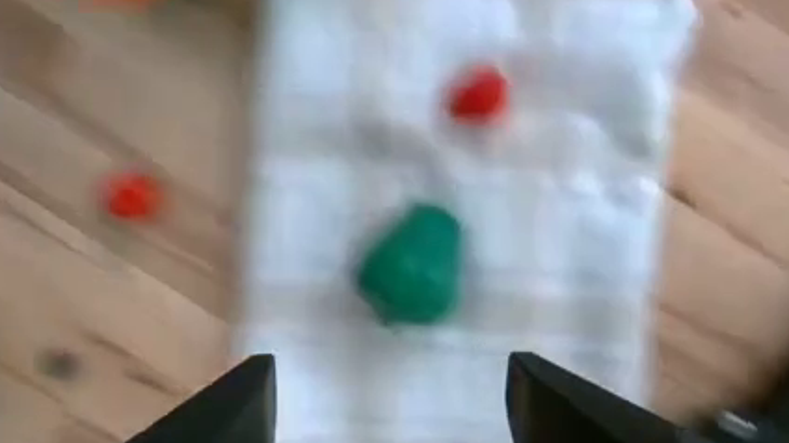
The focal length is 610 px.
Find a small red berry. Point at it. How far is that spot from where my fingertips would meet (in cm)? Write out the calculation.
Where the fingertips would meet: pixel (400, 378), depth ≈ 10.9 cm
Small red berry: pixel (477, 103), depth ≈ 27.1 cm
Ahead = object depth − fingertip depth = 27.1 − 10.9 = 16.2 cm
Right of the fingertips ≈ 5.0 cm
Down from the fingertips ≈ -9.6 cm
Total distance = √(ahead² + right² + down²) = √(16.2² + 5.0² + (-9.6)²) = 19.5 cm
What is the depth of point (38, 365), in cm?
33.8
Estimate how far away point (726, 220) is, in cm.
29.8
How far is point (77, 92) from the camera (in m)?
0.316
